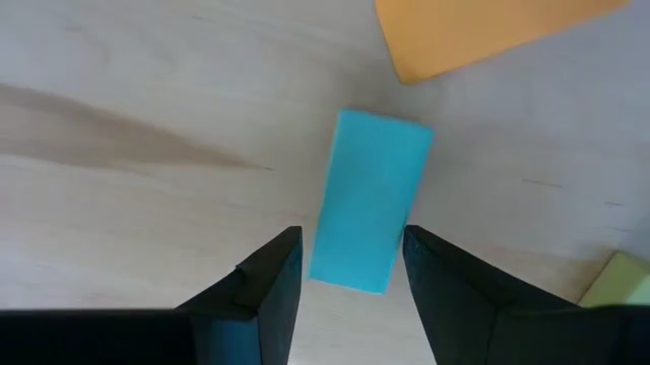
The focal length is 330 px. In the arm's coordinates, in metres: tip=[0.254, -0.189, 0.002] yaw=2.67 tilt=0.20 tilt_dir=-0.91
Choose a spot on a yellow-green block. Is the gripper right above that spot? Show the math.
Yellow-green block: pixel (622, 284)
Spot straight below the gripper: (357, 242)
Error right in the image ≈ 0.090 m
Error up in the image ≈ -0.017 m
Image right, in the arm's axes = (cos(yaw), sin(yaw)) = (cos(2.67), sin(2.67)) = (-0.891, 0.454)
Image up, in the arm's axes = (-sin(yaw), cos(yaw)) = (-0.454, -0.891)
Move = error right * image right + error up * image up = 0.090 * (-0.891, 0.454) + (-0.017) * (-0.454, -0.891) = (-0.072, 0.056) m
Goal = tip + move = (0.254, -0.189) + (-0.072, 0.056) = (0.182, -0.133) m
Distance to move = sqrt((-0.072)^2 + 0.056^2) = 0.091 m
Lined up (within 0.02 m)? 0.091 >= 0.02, so no
